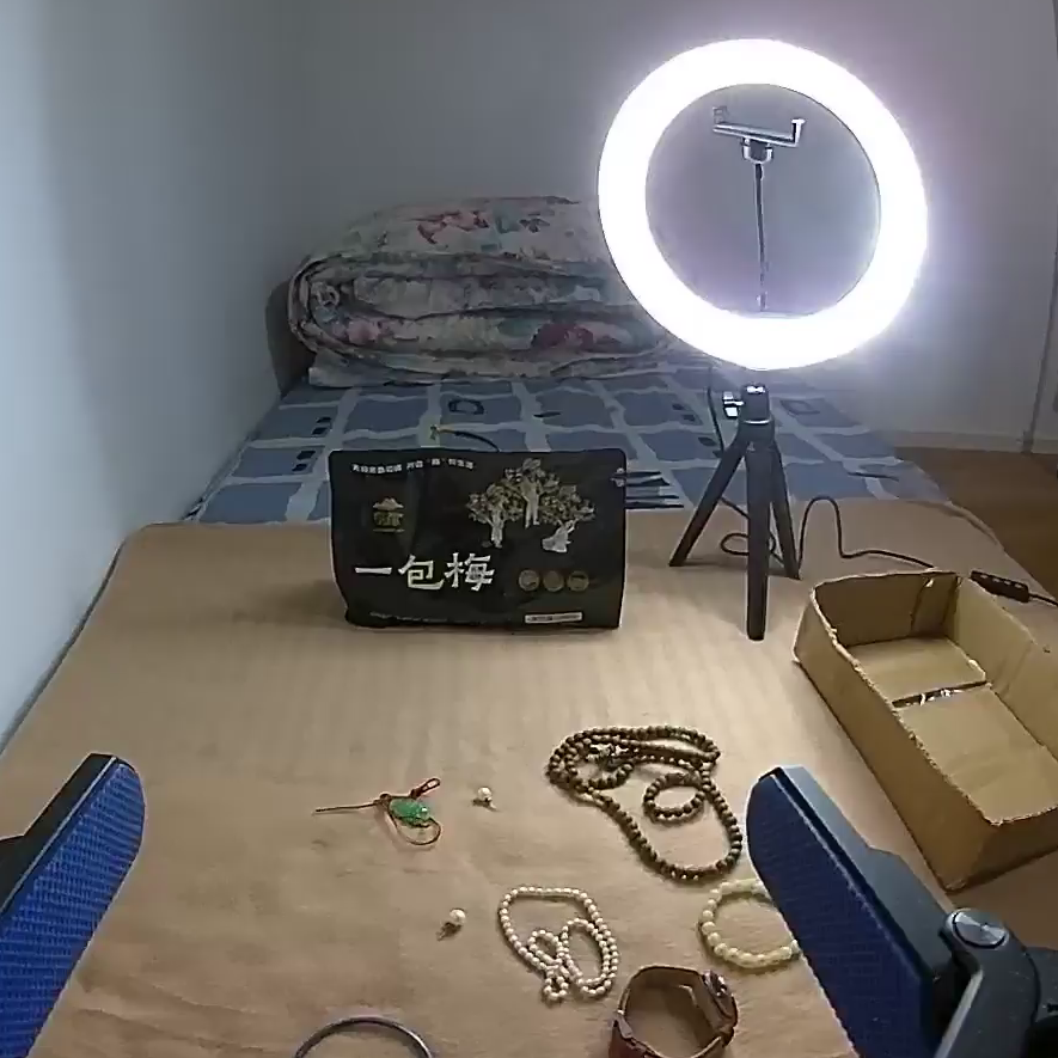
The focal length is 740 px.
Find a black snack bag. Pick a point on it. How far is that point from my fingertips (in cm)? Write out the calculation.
Where the fingertips would meet: at (436, 749), depth ≈ 13.1 cm
Black snack bag: at (491, 539), depth ≈ 58.4 cm
Ahead = object depth − fingertip depth = 58.4 − 13.1 = 45.3 cm
Right of the fingertips ≈ 4.3 cm
Down from the fingertips ≈ -4.9 cm
Straight-line distance = √(ahead² + right² + down²) = √(45.3² + 4.3² + (-4.9)²) = 45.8 cm
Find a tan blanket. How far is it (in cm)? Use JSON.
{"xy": [258, 922], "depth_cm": 36.1}
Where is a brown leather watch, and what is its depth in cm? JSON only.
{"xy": [704, 992], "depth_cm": 29.2}
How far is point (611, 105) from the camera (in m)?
1.44
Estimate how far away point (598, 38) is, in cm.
135.7
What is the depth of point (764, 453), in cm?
56.2
